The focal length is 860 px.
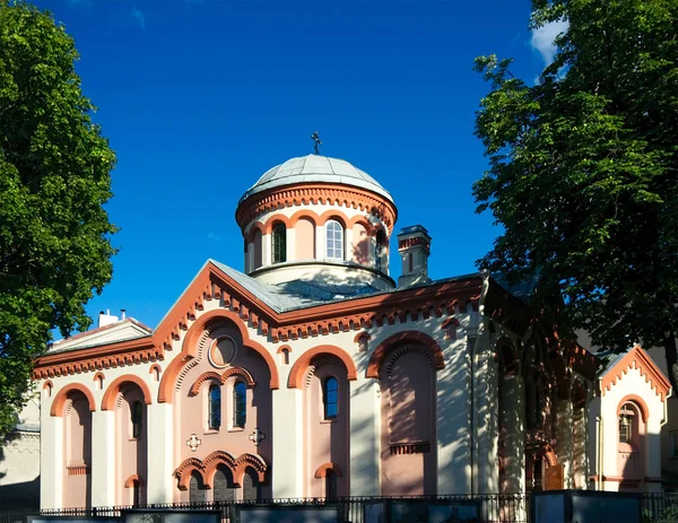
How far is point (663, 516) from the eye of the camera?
16469mm

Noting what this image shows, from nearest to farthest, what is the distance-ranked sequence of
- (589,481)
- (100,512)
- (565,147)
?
(565,147)
(100,512)
(589,481)

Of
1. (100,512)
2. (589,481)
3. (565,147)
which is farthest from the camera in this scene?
(589,481)

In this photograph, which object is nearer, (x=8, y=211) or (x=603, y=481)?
(x=8, y=211)

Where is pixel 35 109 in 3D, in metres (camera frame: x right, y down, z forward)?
(-8.58, -4.31, 24.22)

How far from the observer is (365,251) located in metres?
31.6

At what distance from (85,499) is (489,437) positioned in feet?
46.9

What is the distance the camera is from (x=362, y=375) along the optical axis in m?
23.2

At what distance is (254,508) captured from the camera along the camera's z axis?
1459 centimetres

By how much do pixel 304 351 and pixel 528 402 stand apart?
672 centimetres

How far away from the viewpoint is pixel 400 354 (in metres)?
23.1

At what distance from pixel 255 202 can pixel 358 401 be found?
1145 cm

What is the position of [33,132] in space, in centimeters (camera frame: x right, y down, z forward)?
(-891, -375, 2497)

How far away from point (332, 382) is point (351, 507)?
3830 mm

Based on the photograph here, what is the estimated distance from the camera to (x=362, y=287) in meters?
29.8

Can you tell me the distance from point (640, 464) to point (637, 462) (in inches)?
4.5

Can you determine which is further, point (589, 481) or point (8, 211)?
point (589, 481)

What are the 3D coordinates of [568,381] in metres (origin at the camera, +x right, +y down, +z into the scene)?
(7.46, 3.89, 27.80)

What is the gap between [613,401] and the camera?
3291 centimetres

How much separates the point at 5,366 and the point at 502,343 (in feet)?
46.9

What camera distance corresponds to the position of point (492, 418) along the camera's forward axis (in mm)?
21531

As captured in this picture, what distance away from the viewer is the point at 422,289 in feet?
74.0

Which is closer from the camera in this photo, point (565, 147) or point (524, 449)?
point (565, 147)
